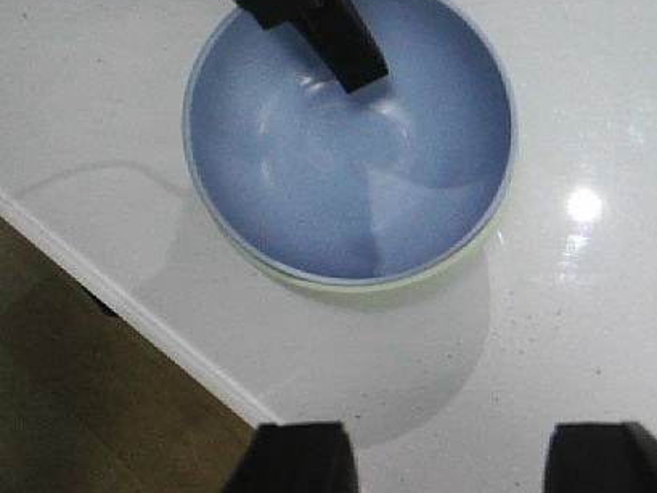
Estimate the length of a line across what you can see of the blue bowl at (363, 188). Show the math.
Real size ≈ 13.5 cm
Opposite edges: (199, 190), (504, 78)
Size in pixels = √((504 - 199)² + (190 - 78)²) = 325 px
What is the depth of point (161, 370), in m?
1.160
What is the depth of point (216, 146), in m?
0.334
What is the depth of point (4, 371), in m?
1.170
